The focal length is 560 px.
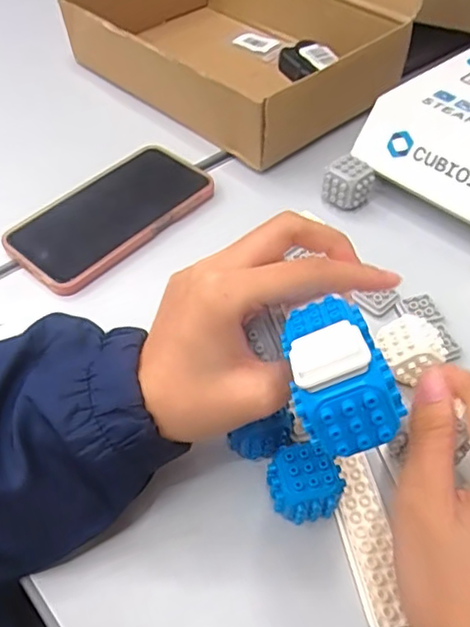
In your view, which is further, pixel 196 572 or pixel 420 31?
pixel 420 31

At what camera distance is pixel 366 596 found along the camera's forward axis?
282mm

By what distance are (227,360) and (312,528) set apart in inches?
4.52

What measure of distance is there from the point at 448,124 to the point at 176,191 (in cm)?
22.3

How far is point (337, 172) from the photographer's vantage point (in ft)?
1.52

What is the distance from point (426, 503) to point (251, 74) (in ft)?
1.68

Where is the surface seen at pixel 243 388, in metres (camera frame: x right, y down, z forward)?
(0.004, 0.034, 0.255)

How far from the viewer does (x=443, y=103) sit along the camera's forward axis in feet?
1.51

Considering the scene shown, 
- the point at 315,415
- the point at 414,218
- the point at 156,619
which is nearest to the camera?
the point at 315,415

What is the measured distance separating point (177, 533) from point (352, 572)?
94 millimetres

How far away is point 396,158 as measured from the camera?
459 mm

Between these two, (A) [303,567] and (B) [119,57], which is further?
(B) [119,57]

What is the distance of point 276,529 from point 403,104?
0.35 meters

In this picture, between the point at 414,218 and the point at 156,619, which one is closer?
the point at 156,619

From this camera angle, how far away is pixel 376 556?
11.58 inches

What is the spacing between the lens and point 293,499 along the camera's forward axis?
0.29 m

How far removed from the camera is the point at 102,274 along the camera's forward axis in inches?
16.76

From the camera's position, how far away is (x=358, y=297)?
40.6cm

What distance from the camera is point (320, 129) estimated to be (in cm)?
53.1

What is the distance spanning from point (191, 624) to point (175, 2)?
0.67m

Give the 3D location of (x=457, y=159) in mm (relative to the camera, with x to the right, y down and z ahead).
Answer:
(170, -117, 435)

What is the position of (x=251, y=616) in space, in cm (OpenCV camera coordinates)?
(0.8, 15.0, 27.8)

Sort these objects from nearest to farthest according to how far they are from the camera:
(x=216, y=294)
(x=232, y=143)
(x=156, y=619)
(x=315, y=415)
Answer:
(x=315, y=415) → (x=216, y=294) → (x=156, y=619) → (x=232, y=143)
